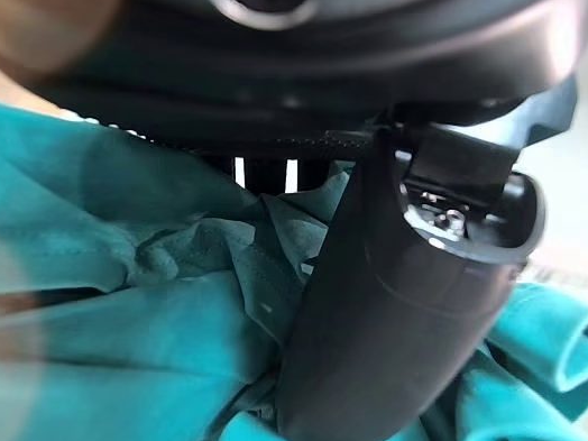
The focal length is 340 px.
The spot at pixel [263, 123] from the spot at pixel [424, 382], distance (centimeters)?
around 6.0 cm

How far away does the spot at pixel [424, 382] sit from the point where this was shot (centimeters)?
around 6.7 cm

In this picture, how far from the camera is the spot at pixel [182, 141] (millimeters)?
around 74 mm

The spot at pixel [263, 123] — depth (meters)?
around 0.065 m

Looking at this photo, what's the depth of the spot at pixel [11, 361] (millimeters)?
around 83 mm

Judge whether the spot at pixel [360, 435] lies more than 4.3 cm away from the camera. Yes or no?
yes

